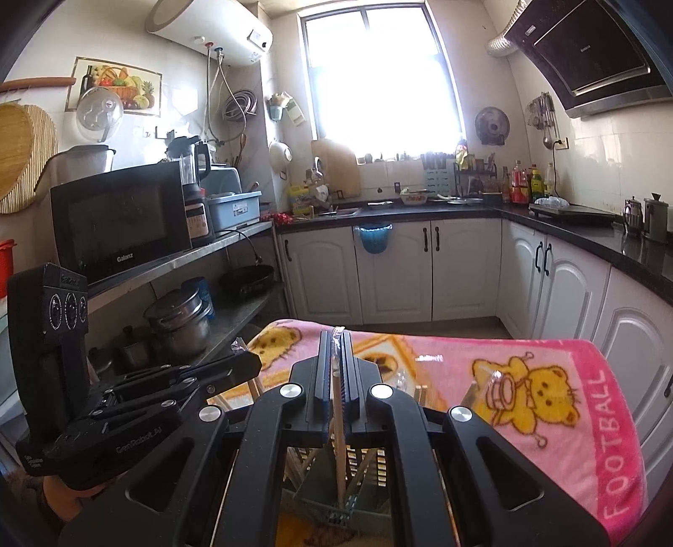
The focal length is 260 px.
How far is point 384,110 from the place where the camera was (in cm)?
163.3

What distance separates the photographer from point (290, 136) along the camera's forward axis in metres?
1.74

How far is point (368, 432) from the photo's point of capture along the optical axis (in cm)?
6.5

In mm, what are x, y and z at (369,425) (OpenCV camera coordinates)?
(11, 45, 68)

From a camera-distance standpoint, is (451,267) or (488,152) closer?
(451,267)

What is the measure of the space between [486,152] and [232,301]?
1919 millimetres

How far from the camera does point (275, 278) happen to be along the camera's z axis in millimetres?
1485

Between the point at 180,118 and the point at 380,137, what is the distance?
1.38 metres

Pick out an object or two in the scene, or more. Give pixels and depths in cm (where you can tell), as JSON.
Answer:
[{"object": "wrapped chopstick", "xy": [339, 442]}, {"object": "microwave", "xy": [117, 223], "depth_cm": 45.8}, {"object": "basket", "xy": [337, 501]}]

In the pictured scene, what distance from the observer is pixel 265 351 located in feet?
1.85

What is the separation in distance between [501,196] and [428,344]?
1.41 meters

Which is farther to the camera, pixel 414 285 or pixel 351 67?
pixel 351 67

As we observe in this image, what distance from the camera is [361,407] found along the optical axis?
76 mm

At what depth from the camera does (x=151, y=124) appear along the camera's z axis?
874 millimetres

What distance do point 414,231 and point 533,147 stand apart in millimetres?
1248

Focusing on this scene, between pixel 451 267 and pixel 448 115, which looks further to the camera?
pixel 448 115

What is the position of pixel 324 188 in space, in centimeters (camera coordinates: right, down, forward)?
(-6.5, -57.2, 161.8)

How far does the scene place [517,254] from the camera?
3.348ft
